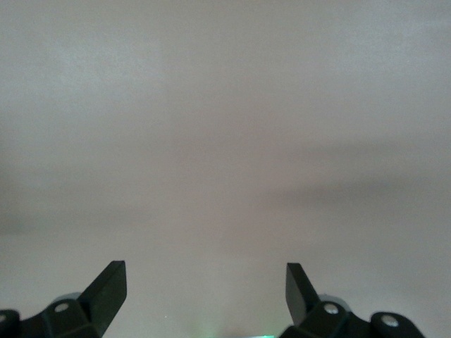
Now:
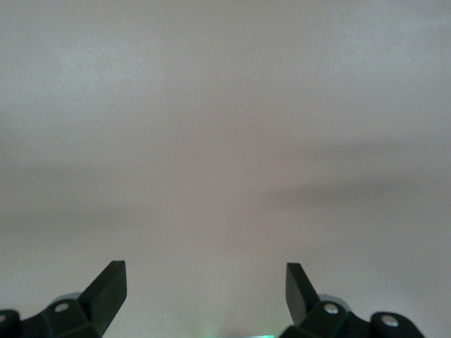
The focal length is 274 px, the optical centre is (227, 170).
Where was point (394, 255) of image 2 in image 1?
[394, 255]
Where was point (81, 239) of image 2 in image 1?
[81, 239]
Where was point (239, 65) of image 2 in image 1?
[239, 66]
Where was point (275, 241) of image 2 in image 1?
[276, 242]
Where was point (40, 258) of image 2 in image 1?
[40, 258]
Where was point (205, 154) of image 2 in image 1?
[205, 154]
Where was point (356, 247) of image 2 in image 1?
[356, 247]
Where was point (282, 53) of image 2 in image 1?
[282, 53]
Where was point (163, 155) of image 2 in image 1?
[163, 155]
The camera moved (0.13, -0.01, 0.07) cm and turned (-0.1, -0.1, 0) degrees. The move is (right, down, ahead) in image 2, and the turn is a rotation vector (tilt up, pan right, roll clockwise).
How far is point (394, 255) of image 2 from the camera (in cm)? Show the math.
Match in image 1: (394, 255)
Lens distortion: small
Without the rotation = (394, 255) rotated by (0.1, 0.1, 0) degrees = (395, 255)
Shift in x = 395 - 394 = 1 px, too small to triangulate
Estimated depth: about 56.4 cm
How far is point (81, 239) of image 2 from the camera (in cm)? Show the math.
Match in image 1: (81, 239)
Lens distortion: small
Without the rotation = (81, 239) rotated by (0.1, 0.1, 0) degrees = (82, 238)
Shift in x = 82 - 81 = 1 px, too small to triangulate
Estimated depth: about 56.0 cm
